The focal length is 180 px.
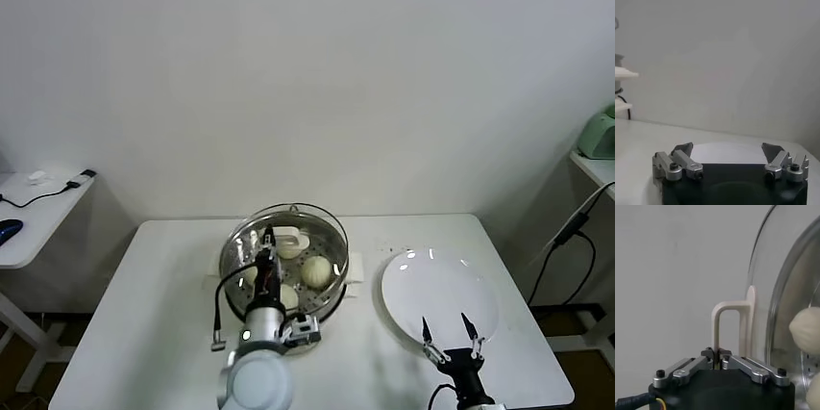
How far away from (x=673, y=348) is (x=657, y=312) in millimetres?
123

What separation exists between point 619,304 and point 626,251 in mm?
159

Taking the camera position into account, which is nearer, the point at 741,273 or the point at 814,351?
the point at 814,351

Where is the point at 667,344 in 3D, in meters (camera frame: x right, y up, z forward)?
(-0.157, -0.114, 0.564)

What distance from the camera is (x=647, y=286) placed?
1.754 ft

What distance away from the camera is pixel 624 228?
507mm

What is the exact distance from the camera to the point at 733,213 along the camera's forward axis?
0.536 meters

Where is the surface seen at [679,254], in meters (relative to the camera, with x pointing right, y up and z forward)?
(-0.111, 0.154, 0.536)

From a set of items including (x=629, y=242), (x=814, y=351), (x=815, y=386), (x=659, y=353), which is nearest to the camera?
(x=815, y=386)

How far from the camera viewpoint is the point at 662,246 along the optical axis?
1.728 feet

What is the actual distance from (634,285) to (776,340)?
41.8cm

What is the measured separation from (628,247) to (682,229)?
16.5cm

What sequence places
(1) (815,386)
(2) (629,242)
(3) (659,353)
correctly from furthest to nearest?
(3) (659,353) → (2) (629,242) → (1) (815,386)

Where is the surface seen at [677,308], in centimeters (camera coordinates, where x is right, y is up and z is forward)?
(-12.4, -0.3, 55.3)

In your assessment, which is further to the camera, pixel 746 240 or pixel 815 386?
pixel 746 240

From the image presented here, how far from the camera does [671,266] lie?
537mm

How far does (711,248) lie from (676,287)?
0.506 feet

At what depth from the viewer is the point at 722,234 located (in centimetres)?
54.0

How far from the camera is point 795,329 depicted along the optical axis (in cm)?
31.3

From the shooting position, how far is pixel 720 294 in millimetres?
559

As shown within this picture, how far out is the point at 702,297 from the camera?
55.6cm

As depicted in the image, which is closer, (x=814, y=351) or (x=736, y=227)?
(x=814, y=351)

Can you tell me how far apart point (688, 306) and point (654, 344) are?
0.160 metres
